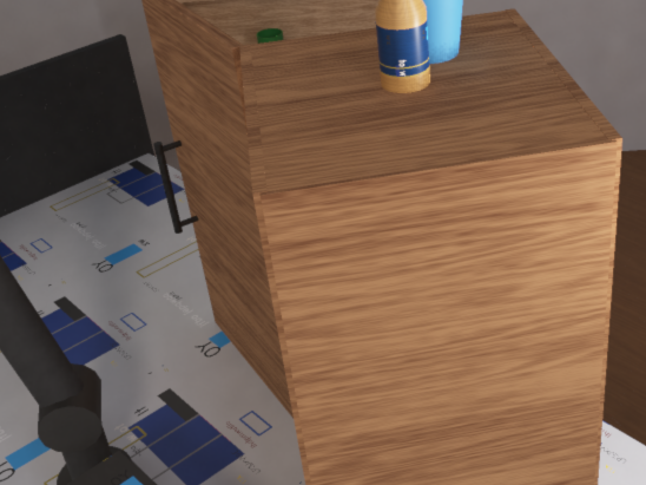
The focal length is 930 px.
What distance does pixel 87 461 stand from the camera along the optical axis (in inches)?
44.30

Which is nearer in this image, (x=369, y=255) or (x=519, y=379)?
(x=369, y=255)

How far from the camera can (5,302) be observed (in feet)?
3.255

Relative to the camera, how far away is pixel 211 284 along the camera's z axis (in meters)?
1.375

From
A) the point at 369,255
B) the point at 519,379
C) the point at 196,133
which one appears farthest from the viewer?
the point at 196,133

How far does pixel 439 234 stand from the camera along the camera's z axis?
730mm

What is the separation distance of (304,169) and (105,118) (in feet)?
3.999

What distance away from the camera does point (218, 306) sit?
4.542 ft

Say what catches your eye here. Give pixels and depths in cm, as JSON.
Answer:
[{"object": "bottle", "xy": [402, 33], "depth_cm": 78.2}]

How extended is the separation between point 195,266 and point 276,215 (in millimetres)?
896

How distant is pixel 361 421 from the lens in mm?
830

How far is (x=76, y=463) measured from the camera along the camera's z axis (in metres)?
1.125

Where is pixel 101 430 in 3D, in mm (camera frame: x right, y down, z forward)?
(-262, 223, 1132)

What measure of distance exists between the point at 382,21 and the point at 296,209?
19.4 cm

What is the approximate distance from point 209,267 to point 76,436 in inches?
13.49

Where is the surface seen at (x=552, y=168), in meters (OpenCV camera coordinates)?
(0.177, -0.057, 0.708)

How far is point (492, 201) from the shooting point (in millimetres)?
718

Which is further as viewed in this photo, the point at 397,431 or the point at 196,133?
the point at 196,133
